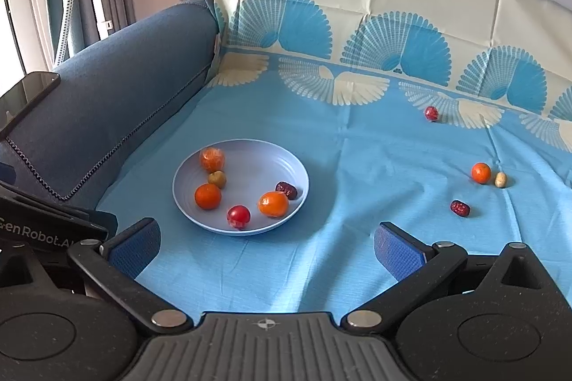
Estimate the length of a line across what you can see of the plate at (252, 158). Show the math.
True size ≈ 20.0 cm
Edge pixels: (171, 187), (309, 187)
Size in the image = 309 - 171 = 138 px
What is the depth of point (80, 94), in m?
0.449
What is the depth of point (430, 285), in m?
0.068
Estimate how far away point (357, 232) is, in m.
0.421
